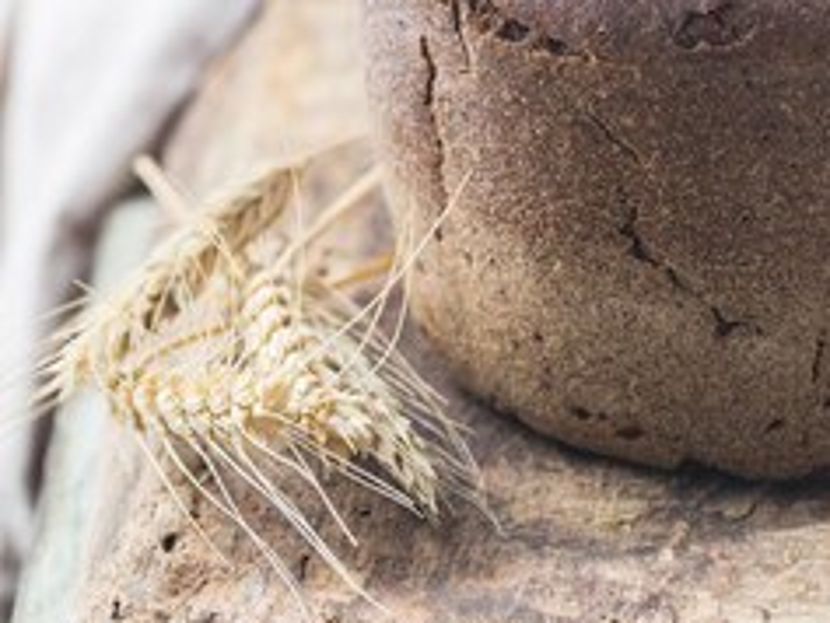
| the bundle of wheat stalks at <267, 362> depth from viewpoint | 763 mm |
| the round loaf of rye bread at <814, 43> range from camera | 740 mm |
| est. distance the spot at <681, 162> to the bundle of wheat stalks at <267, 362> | 78 mm |
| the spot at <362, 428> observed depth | 758 mm |
